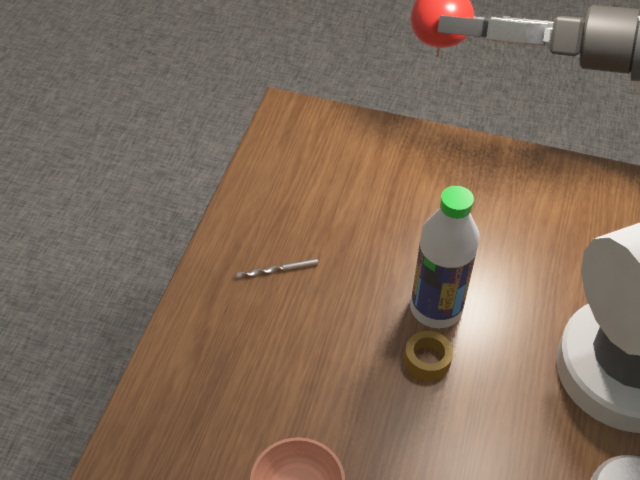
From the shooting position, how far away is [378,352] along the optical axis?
0.968m

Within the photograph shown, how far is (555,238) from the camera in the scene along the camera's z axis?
3.517ft

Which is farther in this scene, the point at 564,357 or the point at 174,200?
the point at 174,200

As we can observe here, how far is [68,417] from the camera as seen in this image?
63.04 inches

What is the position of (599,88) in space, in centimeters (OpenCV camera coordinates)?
(64.9, -35.2, 217.5)

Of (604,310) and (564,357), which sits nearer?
(604,310)

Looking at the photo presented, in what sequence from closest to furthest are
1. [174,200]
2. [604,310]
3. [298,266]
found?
[604,310]
[298,266]
[174,200]

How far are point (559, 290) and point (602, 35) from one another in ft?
0.920

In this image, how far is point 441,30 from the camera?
3.472 ft

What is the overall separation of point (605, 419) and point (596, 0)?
1736 millimetres

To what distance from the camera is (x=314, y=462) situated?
0.877m

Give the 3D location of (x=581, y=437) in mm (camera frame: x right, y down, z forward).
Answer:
(254, 192, 909)

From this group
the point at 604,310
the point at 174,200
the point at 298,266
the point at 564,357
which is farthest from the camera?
the point at 174,200

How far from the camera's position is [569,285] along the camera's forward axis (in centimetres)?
102.9

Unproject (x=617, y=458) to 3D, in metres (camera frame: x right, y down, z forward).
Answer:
(0.246, 0.181, 0.776)

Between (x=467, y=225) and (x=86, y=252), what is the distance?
1.121 metres

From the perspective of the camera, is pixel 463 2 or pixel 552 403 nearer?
pixel 552 403

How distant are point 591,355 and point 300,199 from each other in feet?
1.239

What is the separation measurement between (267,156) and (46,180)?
0.954m

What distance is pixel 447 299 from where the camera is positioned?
3.117 ft

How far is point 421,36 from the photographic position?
1.090 meters

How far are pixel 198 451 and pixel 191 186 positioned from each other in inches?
43.94

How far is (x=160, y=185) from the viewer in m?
1.954
